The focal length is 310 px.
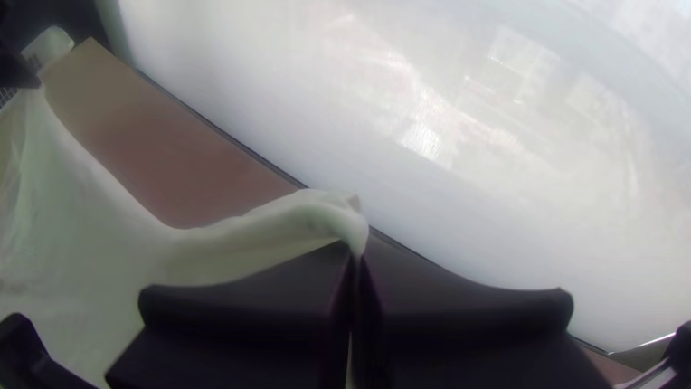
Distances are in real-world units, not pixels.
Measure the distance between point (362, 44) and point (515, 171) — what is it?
0.286m

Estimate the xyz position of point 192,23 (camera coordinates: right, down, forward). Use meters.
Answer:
(-0.368, -0.389, 0.586)

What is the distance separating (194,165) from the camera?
320 mm

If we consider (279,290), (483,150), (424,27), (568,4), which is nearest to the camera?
(279,290)

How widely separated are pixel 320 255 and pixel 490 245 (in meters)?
0.533

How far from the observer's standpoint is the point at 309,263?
0.241 feet

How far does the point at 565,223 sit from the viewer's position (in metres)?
0.396

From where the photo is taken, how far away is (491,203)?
1.531ft

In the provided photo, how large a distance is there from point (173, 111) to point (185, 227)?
17.4 cm

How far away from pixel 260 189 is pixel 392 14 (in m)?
0.267

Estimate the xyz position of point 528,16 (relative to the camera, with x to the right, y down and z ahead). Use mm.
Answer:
(195, -184, 247)

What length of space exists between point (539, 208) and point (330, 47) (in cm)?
40.9

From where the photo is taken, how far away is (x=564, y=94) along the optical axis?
27.8 cm

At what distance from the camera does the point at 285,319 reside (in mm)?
39

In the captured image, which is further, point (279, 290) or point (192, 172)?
point (192, 172)

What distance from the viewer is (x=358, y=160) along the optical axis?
0.584 meters

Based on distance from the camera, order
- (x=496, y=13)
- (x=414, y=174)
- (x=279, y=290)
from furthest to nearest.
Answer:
1. (x=414, y=174)
2. (x=496, y=13)
3. (x=279, y=290)

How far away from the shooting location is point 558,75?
269 mm

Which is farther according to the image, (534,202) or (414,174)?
(414,174)

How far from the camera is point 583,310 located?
486 mm

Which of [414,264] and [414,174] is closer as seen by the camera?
[414,264]

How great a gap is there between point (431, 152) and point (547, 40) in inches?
10.03

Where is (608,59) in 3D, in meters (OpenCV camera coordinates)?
(0.279, -0.135, 0.216)
